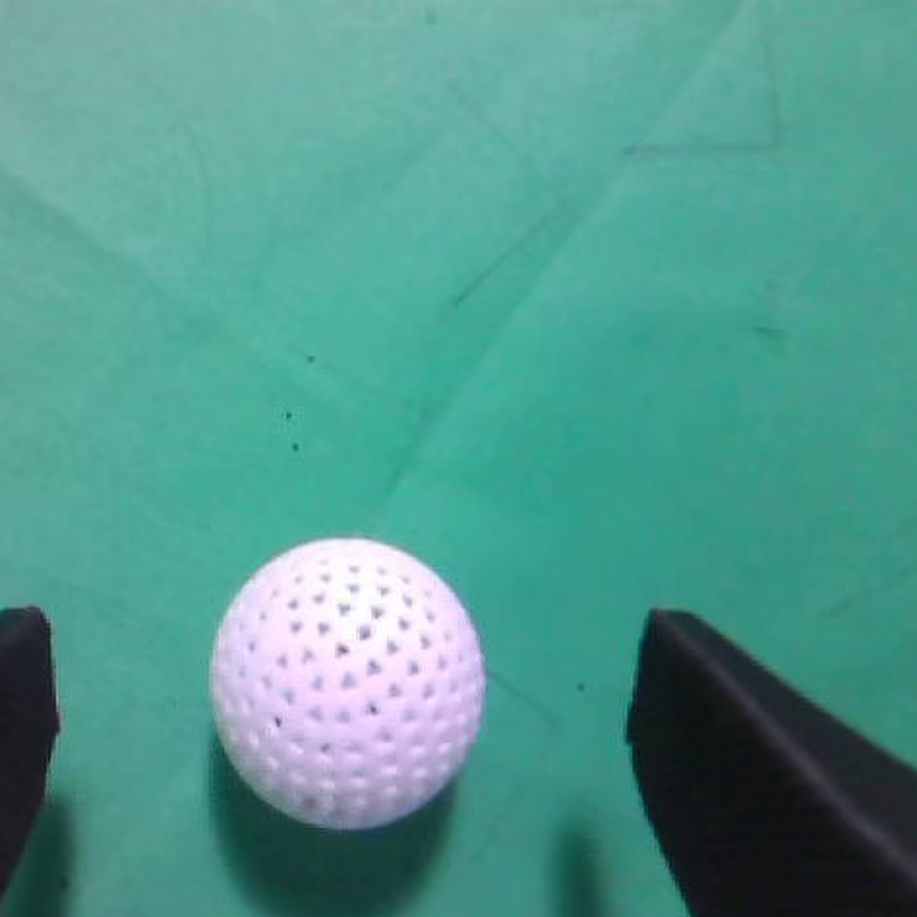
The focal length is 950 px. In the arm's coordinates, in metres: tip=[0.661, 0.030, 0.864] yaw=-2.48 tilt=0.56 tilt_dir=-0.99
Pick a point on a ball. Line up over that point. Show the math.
Ball: pixel (351, 681)
Going straight down, the gripper lands at: (351, 681)
Error right in the image: about 0.000 m
Error up in the image: about 0.000 m
Image right, in the arm's axes = (cos(yaw), sin(yaw)) = (cos(-2.48), sin(-2.48)) = (-0.789, -0.614)
Image up, in the arm's axes = (-sin(yaw), cos(yaw)) = (0.614, -0.789)
Move = error right * image right + error up * image up = 0.000 * (-0.789, -0.614) + 0.000 * (0.614, -0.789) = (0.000, 0.000) m
Target = tip + move = (0.661, 0.030) + (0.000, 0.000) = (0.661, 0.030) m
Distance to move = sqrt(0.000^2 + 0.000^2) = 0.000 m
Already lined up (within 0.02 m)? 0.000 < 0.02, so yes
